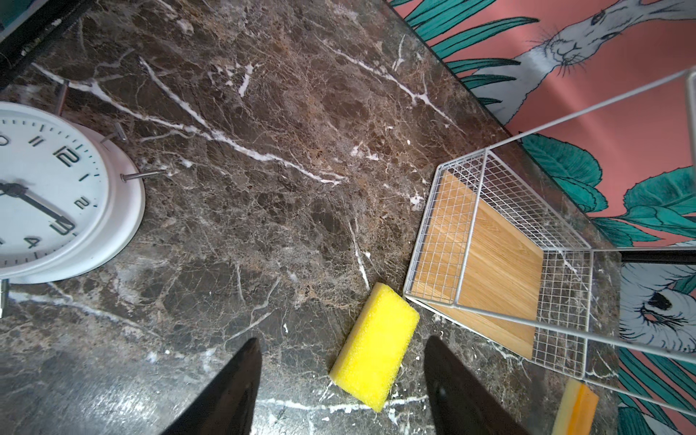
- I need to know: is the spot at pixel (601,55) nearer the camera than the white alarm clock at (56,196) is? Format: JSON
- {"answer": false}
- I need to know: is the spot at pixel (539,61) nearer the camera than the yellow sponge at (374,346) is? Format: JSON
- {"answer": false}
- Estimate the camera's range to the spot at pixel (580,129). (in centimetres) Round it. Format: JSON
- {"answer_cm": 48}
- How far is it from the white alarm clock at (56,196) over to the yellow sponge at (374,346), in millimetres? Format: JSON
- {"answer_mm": 305}
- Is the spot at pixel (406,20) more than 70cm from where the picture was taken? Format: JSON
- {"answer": false}
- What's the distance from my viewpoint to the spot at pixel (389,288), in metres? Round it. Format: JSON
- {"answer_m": 0.31}
